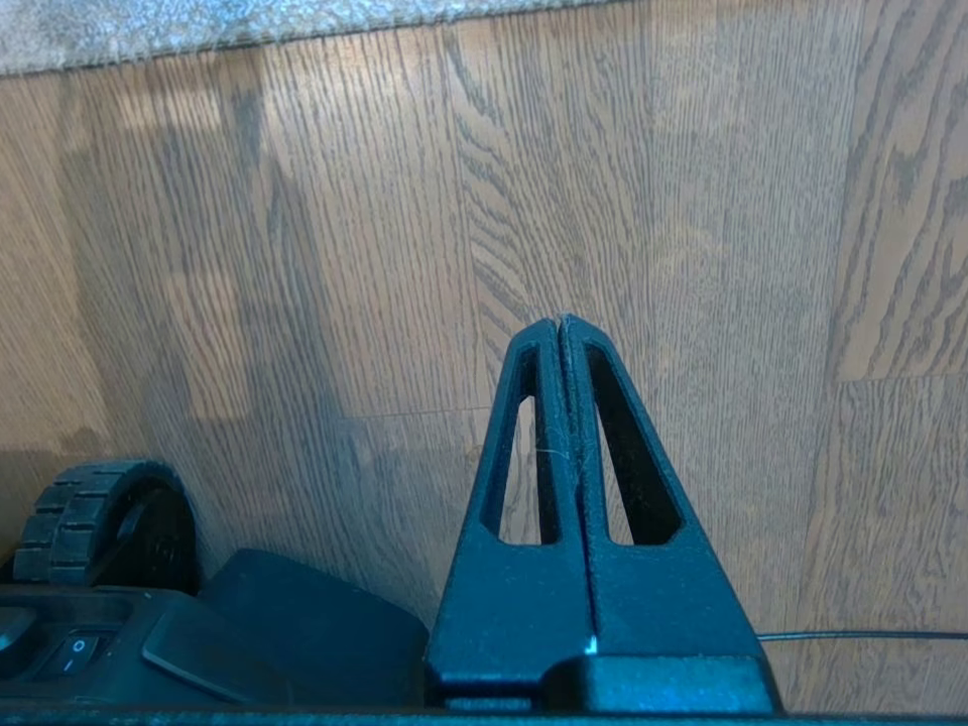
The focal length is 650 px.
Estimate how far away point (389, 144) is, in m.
0.430
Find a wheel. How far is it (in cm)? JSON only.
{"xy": [107, 535], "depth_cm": 45.3}
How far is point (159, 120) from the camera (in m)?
0.429
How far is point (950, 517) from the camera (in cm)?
52.8
